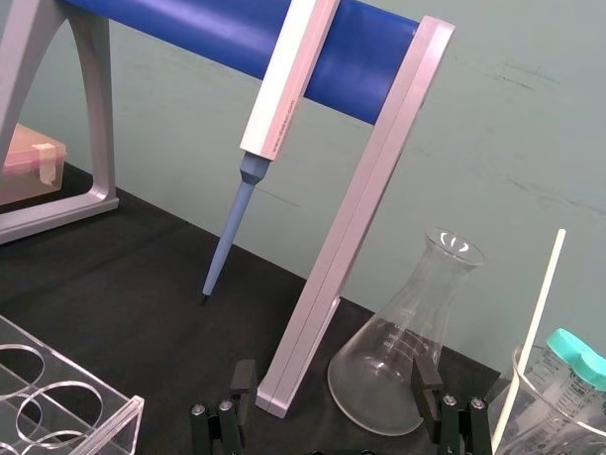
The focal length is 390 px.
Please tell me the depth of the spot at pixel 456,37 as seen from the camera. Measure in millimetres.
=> I'd say 547 millimetres.
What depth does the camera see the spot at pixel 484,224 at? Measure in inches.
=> The camera is 23.8 inches from the spot at pixel 484,224.
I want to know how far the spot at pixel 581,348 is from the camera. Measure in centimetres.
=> The camera is 25.2 centimetres from the spot at pixel 581,348.
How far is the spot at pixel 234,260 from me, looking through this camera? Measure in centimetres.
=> 43.9 centimetres, roughly.
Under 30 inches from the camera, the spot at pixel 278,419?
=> yep
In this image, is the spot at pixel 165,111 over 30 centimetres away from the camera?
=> yep
